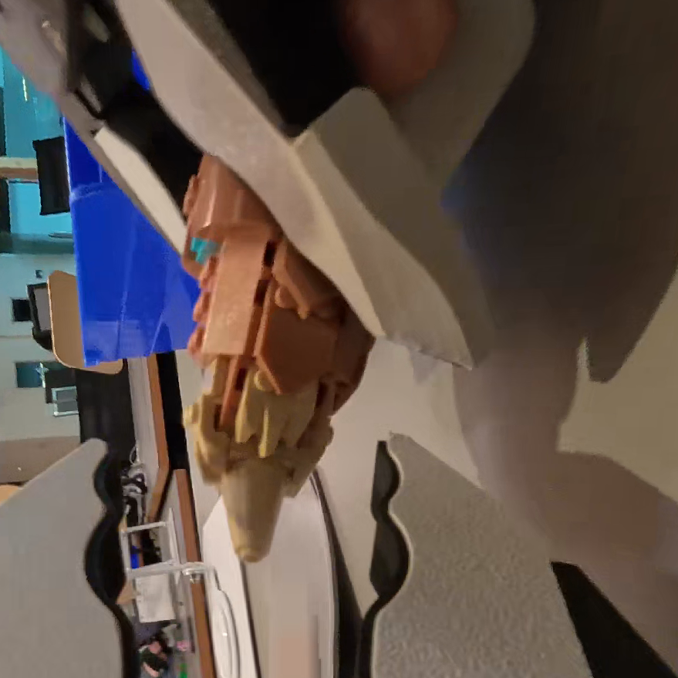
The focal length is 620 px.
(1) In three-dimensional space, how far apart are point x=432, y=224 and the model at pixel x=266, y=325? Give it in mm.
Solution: About 36 mm
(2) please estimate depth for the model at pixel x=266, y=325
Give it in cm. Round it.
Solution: About 13 cm
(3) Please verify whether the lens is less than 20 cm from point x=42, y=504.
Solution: Yep
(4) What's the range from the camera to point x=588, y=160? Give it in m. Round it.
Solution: About 0.15 m
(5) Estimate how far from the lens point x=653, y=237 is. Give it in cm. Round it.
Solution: About 13 cm
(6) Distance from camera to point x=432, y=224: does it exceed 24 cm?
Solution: Nope
